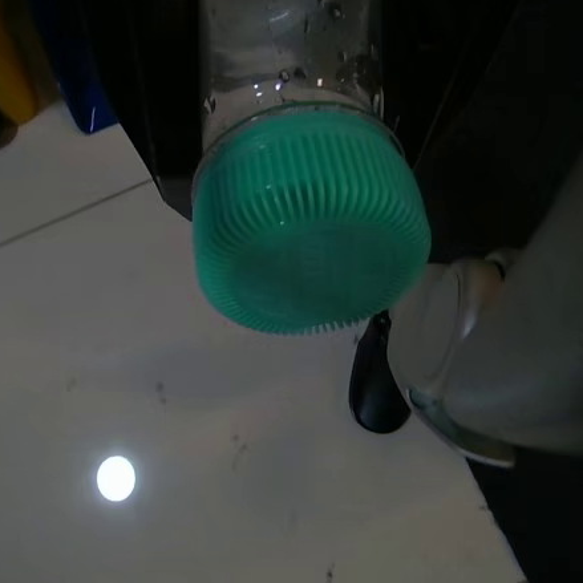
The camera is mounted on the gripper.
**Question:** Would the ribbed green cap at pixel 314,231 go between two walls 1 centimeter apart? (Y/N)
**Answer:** N.

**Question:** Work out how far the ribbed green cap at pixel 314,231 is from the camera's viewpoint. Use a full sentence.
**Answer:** The camera is separated from the ribbed green cap at pixel 314,231 by 63 millimeters.

